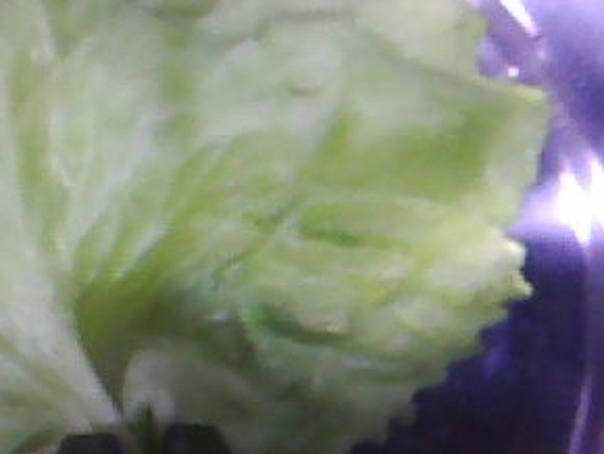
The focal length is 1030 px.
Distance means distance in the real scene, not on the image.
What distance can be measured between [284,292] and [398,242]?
1.5 cm

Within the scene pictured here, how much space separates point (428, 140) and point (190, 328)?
0.035 m

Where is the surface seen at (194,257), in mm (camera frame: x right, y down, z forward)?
(-12, 4, 120)

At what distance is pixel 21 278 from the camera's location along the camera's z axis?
0.377 ft

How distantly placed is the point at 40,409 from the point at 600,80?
0.294 feet

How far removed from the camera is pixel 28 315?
11.5 cm

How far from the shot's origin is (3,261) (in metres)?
0.115

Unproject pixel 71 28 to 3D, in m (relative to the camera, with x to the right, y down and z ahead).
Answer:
(-0.026, -0.023, 0.116)

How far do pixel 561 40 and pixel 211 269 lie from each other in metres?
0.064

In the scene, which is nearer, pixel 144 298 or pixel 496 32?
pixel 144 298

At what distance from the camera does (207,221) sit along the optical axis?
0.118m

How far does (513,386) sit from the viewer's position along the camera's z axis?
0.155m

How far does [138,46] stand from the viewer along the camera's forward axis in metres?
0.117

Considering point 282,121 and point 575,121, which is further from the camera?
point 575,121

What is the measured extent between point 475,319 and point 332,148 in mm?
28

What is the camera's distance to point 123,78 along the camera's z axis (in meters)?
0.116

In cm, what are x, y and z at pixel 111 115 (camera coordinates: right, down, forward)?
(-2.1, -1.3, 11.5)

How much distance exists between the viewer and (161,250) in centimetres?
11.8

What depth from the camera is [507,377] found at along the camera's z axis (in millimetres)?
155

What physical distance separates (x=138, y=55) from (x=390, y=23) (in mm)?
29

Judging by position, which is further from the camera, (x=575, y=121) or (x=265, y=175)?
(x=575, y=121)
